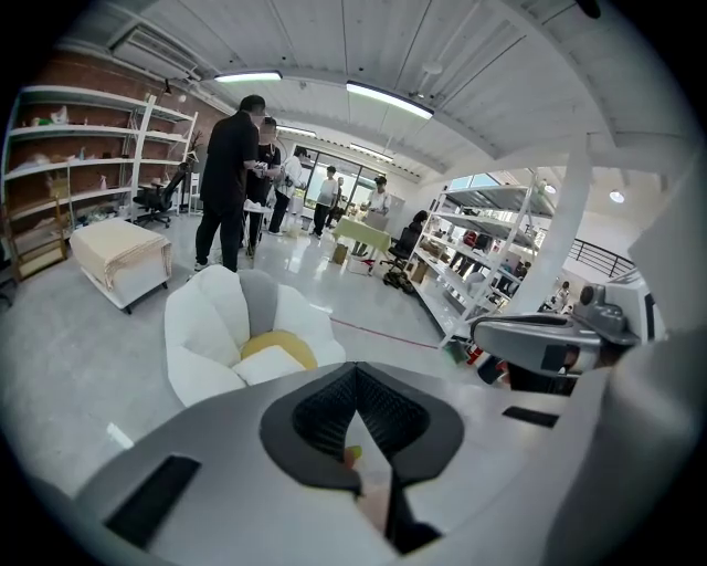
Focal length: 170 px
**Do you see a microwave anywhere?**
no

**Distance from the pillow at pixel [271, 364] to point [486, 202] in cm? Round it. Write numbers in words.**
three hundred eleven centimetres

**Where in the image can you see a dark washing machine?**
can't see any dark washing machine

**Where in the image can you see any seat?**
[210, 327]

